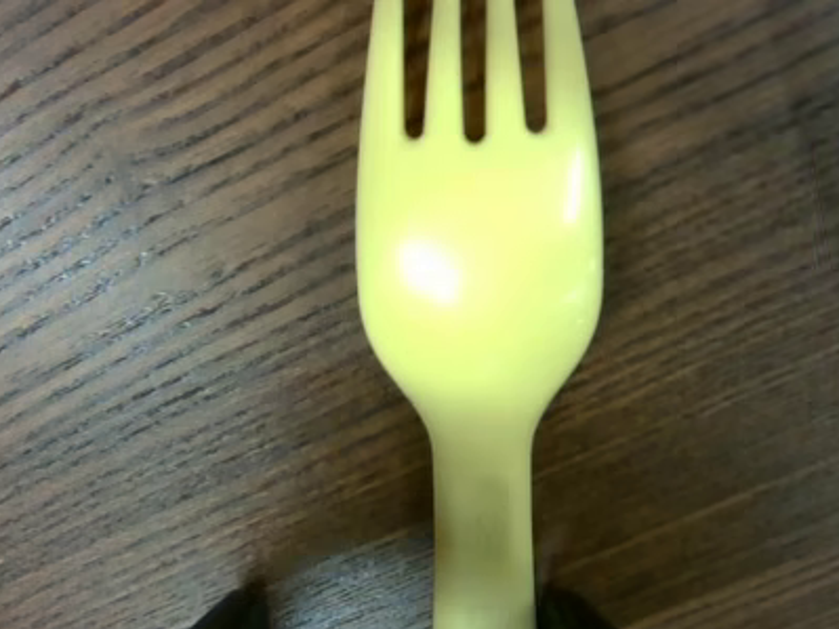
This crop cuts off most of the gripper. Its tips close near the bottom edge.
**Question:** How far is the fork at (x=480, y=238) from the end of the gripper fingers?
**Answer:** 55 millimetres.

